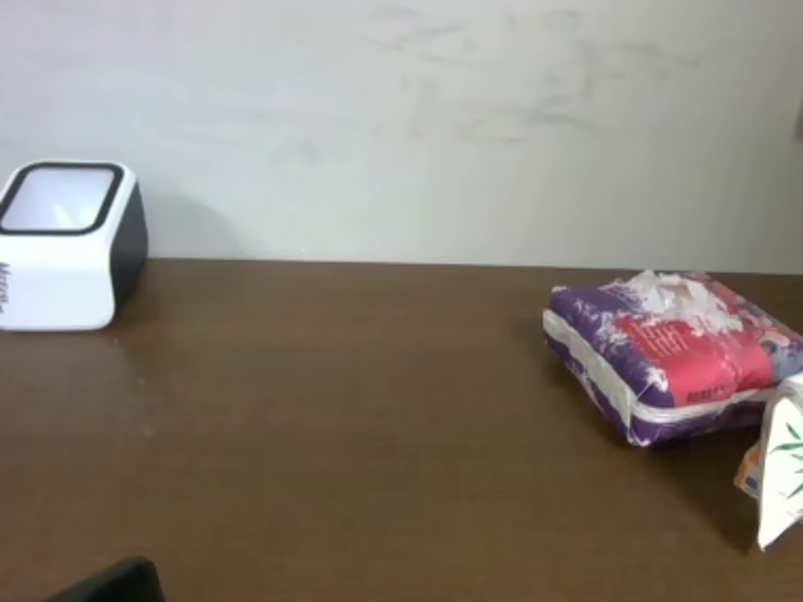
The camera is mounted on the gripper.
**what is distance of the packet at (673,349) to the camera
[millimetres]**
From the lens, the packet at (673,349) is about 388 millimetres away.

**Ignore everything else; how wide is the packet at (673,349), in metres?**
In reality, the packet at (673,349) is 0.136 metres wide.

